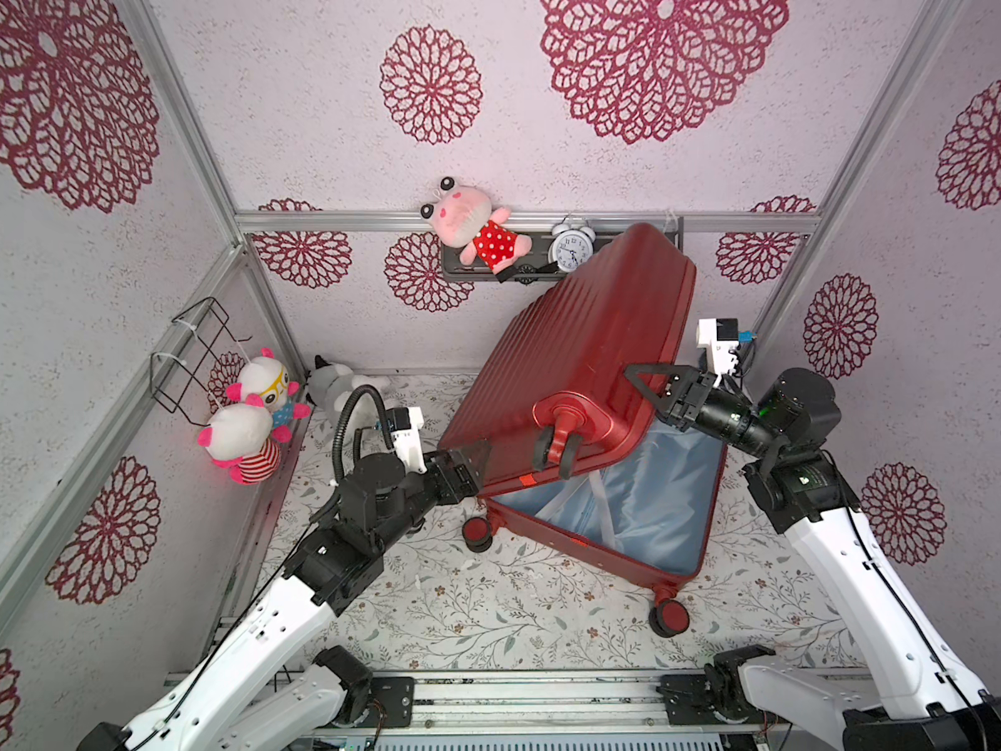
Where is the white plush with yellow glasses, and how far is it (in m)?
(263, 382), 0.952 m
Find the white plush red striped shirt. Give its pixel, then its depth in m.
(236, 436), 0.867 m
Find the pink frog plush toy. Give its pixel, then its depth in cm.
(469, 222), 84.9 cm
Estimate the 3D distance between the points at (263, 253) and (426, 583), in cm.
78.1
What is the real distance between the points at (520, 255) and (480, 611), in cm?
67.4
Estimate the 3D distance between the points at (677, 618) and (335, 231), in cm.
100.0
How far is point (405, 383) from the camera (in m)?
1.22
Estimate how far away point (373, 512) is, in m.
0.51
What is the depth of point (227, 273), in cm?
90.2
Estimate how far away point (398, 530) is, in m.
0.56
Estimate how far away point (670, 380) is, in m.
0.61
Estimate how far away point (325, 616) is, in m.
0.49
